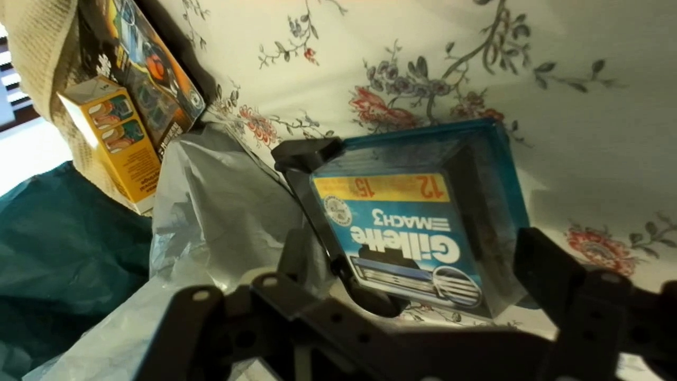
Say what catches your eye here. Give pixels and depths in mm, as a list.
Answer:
- black box (401, 221): 178 mm

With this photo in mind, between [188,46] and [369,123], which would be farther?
[188,46]

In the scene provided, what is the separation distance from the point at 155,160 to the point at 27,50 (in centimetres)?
14.1

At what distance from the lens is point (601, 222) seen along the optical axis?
15.4 centimetres

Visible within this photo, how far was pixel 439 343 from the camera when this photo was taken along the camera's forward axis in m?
0.09

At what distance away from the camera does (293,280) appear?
12.3 cm

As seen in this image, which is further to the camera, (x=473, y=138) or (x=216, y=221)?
(x=216, y=221)

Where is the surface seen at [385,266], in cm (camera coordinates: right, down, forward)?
(2.4, 3.9, 20.6)

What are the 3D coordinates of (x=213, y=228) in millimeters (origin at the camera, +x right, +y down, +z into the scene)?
(-92, 25, 278)

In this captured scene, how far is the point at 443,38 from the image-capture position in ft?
0.49

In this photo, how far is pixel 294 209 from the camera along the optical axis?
0.32m

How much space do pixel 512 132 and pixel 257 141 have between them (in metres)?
0.20

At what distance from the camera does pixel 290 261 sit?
0.13m

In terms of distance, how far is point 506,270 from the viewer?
0.18 meters

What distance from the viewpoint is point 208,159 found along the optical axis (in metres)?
0.31

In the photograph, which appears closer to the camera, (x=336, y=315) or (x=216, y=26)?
(x=336, y=315)

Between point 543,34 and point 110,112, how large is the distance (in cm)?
35.9

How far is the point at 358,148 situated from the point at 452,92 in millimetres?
64
